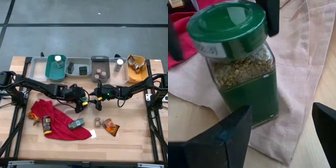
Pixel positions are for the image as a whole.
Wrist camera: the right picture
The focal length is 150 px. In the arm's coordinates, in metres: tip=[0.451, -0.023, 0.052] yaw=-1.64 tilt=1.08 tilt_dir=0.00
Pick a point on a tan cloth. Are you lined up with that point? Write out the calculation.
Tan cloth: pixel (305, 70)
Going straight down, the gripper lands at: (285, 136)
Gap right in the image ≈ 0.030 m
Gap up in the image ≈ 0.082 m
Image right, in the arm's axes = (cos(yaw), sin(yaw)) = (cos(-1.64), sin(-1.64)) = (-0.069, -0.998)
Image up, in the arm's axes = (-sin(yaw), cos(yaw)) = (0.998, -0.069)
Move = gap right × image right + gap up × image up = 0.030 × (-0.069, -0.998) + 0.082 × (0.998, -0.069) = (0.080, -0.036) m
Target = tip + move = (0.451, -0.023) + (0.080, -0.036) = (0.531, -0.059) m
Length of the move = √(0.080² + (-0.036)²) = 0.088 m
Lined up (within 0.02 m)? 0.088 ≥ 0.02, so no
